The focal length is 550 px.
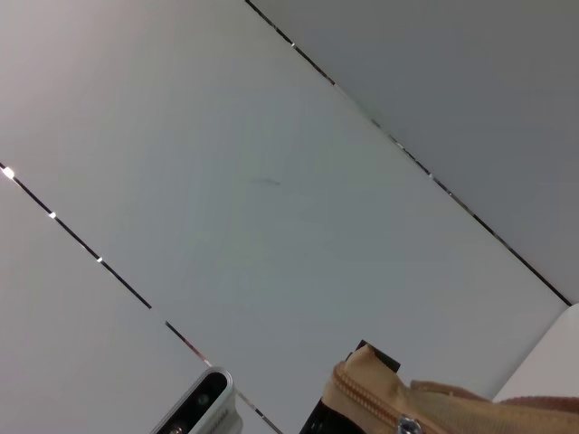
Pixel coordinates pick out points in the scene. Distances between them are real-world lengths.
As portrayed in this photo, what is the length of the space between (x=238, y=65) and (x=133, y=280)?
1.102 ft

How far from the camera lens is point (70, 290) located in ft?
2.365

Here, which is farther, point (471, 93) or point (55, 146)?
point (55, 146)

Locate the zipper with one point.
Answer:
(379, 405)

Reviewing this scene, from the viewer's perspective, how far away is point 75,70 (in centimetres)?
76.3

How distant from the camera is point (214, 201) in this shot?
2.489 feet

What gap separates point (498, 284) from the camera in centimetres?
78.2

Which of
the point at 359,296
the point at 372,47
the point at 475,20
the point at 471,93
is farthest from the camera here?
the point at 359,296

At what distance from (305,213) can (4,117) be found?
1.398ft

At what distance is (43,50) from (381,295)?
1.892ft

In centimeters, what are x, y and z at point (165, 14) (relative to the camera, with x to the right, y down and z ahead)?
(-18.6, -29.2, 78.8)

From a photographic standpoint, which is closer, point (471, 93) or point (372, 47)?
point (471, 93)

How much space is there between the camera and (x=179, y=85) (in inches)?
30.55

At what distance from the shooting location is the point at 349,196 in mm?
779

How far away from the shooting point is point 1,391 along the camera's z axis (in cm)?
69.5

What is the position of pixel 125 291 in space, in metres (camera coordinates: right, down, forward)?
(-0.226, 0.097, 0.729)

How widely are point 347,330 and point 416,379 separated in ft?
0.376

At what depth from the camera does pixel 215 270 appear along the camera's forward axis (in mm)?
746
